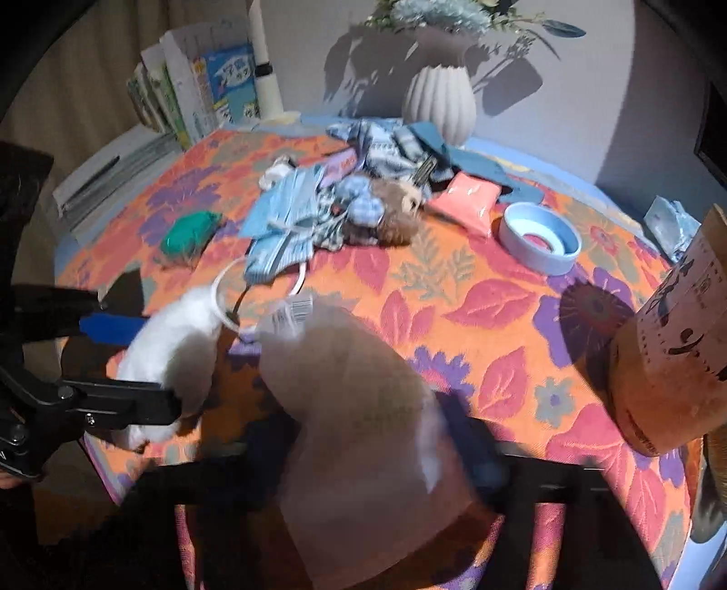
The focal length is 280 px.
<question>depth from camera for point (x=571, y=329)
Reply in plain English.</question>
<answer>From the lens, point (x=571, y=329) is about 5.6 inches away.</answer>
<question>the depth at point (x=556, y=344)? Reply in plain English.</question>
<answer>Relative to the camera, point (x=556, y=344) sits at a depth of 5.4 inches.</answer>
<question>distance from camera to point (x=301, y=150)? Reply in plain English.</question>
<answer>The depth of point (x=301, y=150) is 12.1 inches.</answer>
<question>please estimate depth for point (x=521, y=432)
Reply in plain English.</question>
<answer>Seen from the camera, point (x=521, y=432) lies at a depth of 4.5 inches.</answer>
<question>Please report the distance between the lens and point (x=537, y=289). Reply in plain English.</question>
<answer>The camera depth at point (x=537, y=289) is 6.4 inches.</answer>
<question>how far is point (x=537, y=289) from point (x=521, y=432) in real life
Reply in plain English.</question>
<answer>From point (x=521, y=432) to point (x=537, y=289) it is 3.9 inches.</answer>
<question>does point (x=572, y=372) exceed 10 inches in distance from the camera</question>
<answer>no</answer>
